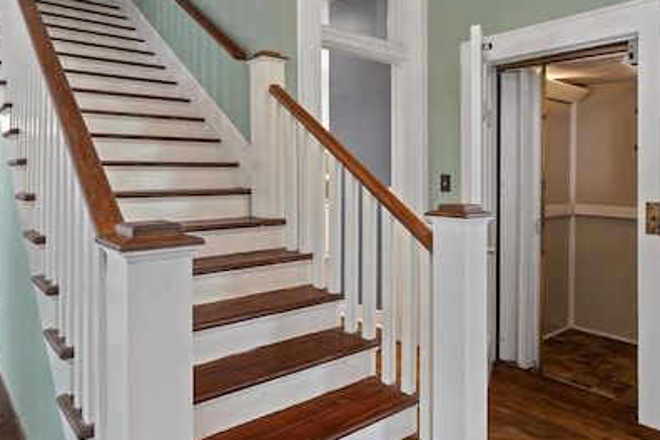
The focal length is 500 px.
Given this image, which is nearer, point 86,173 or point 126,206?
point 86,173

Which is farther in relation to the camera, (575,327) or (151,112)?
(575,327)

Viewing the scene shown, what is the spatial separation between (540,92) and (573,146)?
1305mm

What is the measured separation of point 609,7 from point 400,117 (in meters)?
1.40

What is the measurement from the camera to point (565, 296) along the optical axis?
4316mm

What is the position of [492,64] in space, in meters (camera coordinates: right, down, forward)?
(1.03, -1.00, 3.16)

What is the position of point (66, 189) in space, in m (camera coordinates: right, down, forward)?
(-0.87, -0.10, 1.60)

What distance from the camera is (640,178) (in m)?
2.62

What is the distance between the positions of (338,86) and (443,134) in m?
1.64

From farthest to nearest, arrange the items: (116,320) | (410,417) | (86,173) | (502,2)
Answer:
(502,2), (410,417), (86,173), (116,320)

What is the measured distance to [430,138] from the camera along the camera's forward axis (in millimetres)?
3466

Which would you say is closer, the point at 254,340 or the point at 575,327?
the point at 254,340

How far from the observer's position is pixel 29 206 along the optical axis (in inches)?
88.3

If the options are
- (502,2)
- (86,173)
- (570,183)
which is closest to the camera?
(86,173)

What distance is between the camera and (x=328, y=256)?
255 cm

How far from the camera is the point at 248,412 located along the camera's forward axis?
5.93 ft

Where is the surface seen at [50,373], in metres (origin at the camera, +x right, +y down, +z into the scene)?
(-1.08, 0.59, 1.93)

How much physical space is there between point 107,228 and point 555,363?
331 cm

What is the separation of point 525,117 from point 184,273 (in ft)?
9.27

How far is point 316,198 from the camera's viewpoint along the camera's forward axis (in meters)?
2.47

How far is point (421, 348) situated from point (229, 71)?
1.89 meters

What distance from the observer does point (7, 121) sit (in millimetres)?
2599

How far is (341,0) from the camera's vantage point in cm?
478
